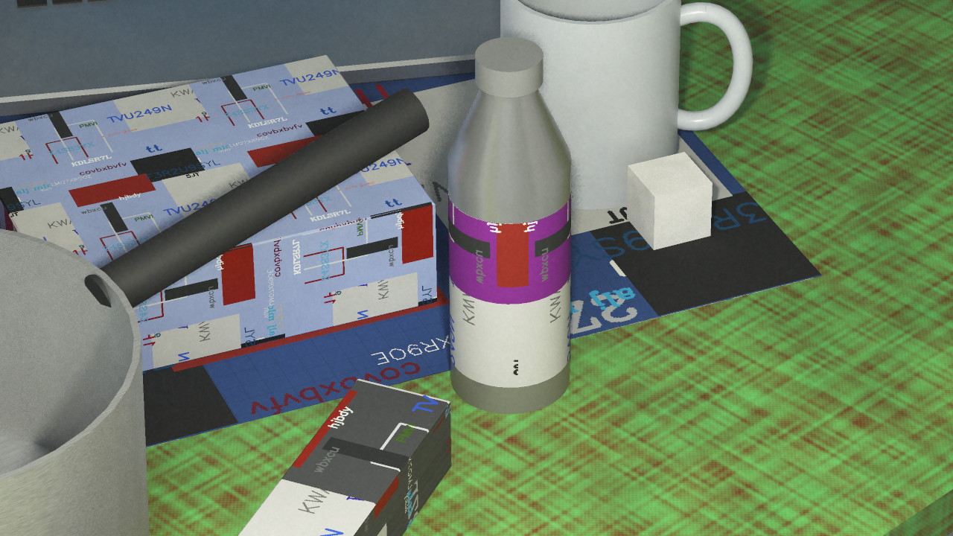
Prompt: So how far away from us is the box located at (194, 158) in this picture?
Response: 1.71 metres.

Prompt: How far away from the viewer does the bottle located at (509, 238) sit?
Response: 1.58 metres.

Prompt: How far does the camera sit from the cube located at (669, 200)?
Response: 1.74 metres.

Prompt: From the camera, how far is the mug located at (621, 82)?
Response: 1.74 metres.

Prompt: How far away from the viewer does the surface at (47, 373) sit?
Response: 1.59 metres.

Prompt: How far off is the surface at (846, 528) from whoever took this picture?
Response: 1.57 metres.

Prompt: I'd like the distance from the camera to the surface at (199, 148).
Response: 1.72 metres.

